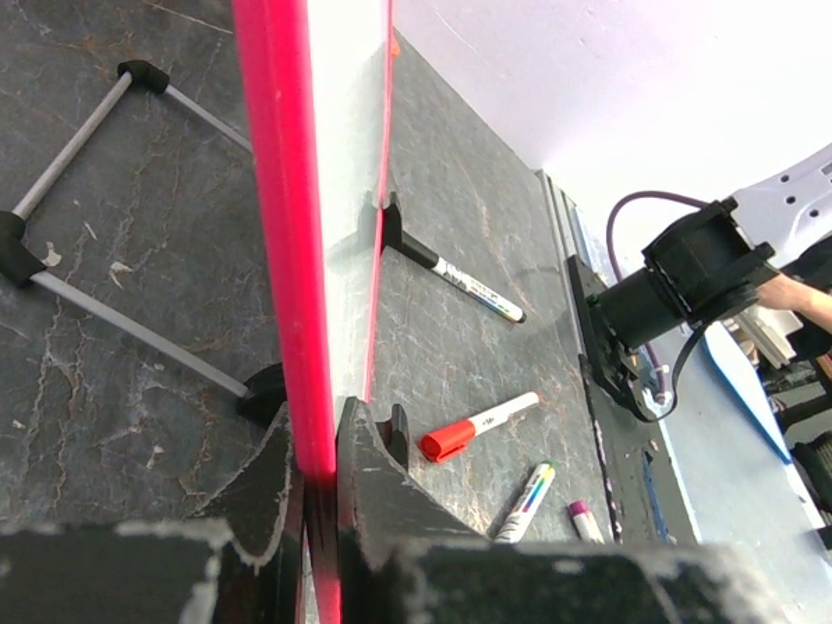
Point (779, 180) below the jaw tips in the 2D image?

No.

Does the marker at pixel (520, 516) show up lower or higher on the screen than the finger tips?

The marker at pixel (520, 516) is lower in the photo.

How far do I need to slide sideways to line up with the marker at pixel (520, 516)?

9.7 cm right, approximately.

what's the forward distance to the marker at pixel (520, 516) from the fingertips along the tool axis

4.2 cm forward.

